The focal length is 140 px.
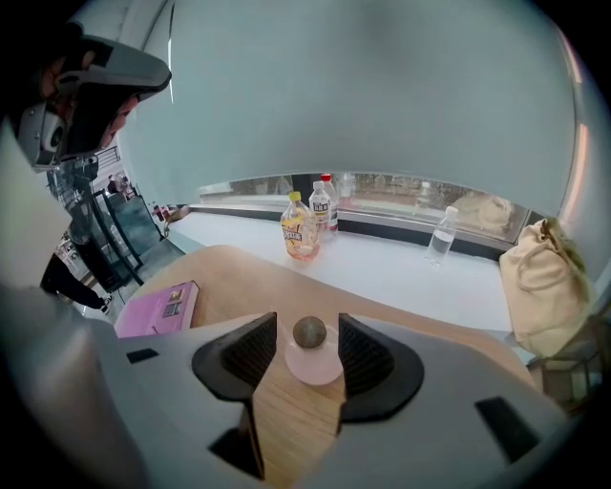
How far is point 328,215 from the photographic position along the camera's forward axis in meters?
0.430

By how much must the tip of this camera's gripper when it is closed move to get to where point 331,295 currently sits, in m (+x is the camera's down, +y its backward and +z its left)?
(0.044, -0.148, -0.053)

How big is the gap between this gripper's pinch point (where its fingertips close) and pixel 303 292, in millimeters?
169

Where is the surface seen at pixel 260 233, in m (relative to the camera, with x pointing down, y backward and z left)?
(-0.042, -0.624, 0.209)

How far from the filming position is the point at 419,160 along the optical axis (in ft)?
0.840

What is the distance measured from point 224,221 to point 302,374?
34.82 inches

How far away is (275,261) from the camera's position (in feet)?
1.516

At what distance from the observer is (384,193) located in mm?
522

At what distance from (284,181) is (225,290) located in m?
0.571

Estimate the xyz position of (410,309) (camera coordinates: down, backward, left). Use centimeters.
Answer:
(15.0, -26.5, -23.3)

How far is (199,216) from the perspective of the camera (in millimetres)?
1015

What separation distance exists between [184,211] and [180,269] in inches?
46.82

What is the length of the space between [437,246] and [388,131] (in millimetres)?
330

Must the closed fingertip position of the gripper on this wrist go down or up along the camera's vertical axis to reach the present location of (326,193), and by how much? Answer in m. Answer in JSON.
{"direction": "up", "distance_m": 0.197}

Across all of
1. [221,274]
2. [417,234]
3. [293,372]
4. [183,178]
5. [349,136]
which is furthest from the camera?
[183,178]

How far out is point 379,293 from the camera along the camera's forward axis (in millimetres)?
317

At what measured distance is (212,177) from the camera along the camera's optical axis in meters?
0.619

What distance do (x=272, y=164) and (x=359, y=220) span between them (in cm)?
36.1

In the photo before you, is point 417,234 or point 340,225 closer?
point 417,234

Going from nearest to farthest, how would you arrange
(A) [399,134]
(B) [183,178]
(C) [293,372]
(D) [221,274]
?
1. (C) [293,372]
2. (A) [399,134]
3. (D) [221,274]
4. (B) [183,178]

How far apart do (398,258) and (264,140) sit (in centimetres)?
56.1

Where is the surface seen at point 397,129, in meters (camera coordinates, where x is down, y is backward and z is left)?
(-0.255, -0.242, -0.204)

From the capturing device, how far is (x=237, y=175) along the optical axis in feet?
1.735

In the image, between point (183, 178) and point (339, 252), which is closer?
point (339, 252)

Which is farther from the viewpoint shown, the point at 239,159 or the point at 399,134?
the point at 239,159

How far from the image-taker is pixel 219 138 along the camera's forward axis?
0.474 m

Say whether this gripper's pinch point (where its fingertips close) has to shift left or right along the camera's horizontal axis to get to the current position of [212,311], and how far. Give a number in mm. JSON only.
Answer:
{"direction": "left", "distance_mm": 189}
